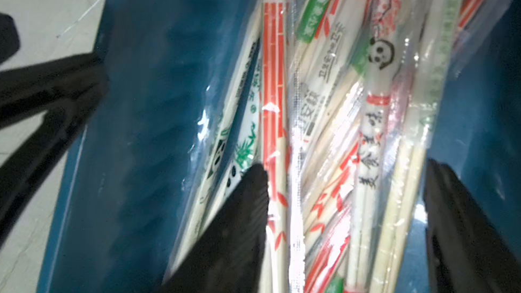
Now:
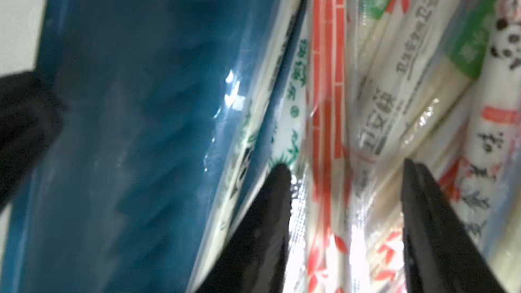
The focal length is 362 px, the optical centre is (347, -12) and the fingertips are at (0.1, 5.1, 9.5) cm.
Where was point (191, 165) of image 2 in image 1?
[178, 159]
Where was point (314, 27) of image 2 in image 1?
[264, 48]
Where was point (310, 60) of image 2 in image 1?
[262, 71]
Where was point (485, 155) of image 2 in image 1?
[371, 127]
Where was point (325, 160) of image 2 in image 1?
[272, 140]
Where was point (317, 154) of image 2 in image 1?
[267, 136]
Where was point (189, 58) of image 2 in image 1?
[178, 74]
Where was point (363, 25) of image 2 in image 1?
[299, 47]
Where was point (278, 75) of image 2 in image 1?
[244, 86]
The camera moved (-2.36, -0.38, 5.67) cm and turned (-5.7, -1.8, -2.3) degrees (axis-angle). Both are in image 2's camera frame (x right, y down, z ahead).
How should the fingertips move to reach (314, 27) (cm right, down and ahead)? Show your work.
In image 1: (264, 48)
Lens distortion: small
With the camera's turn undone = (264, 48) rotated by (5.7, 1.8, 2.3) degrees = (275, 8)
Parallax in x = 275 - 314 = -39 px
Pixels from centre = 275 - 347 = -72 px
Depth = (focal length × move right - pixels from centre × move ahead) / parallax = (362 × (-2.36) - (-72) × 5.67) / (-39) = (-854.32 - (-408.24)) / (-39) = -446.08 / (-39) = 11.4 cm
Right of the camera = (x - centre x) × depth / focal length = (314 - 347) × 11.4 / 362 = -1.0 cm
Down from the camera = (y - centre y) × depth / focal length = (27 - (-12)) × 11.4 / 362 = 1.2 cm
From the fingertips = (right, down, depth) - fingertips = (-1.0, 1.2, 11.4) - (0.1, 5.1, 9.5) = (-1.1, -3.9, 1.9) cm
Between the fingers? no
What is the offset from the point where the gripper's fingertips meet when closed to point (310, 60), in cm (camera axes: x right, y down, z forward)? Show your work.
In image 1: (262, 71)
Lens distortion: small
With the camera's turn undone = (262, 71) rotated by (5.7, 1.8, 2.3) degrees = (273, 30)
Parallax in x = 273 - 310 = -37 px
Pixels from centre = 273 - 347 = -74 px
Depth = (focal length × move right - pixels from centre × move ahead) / parallax = (362 × (-2.36) - (-74) × 5.67) / (-37) = (-854.32 - (-419.58)) / (-37) = -434.74 / (-37) = 11.7 cm
Right of the camera = (x - centre x) × depth / focal length = (310 - 347) × 11.7 / 362 = -1.2 cm
Down from the camera = (y - centre y) × depth / focal length = (60 - (-12)) × 11.7 / 362 = 2.3 cm
From the fingertips = (right, down, depth) - fingertips = (-1.2, 2.3, 11.7) - (0.1, 5.1, 9.5) = (-1.3, -2.8, 2.2) cm
Between the fingers? no
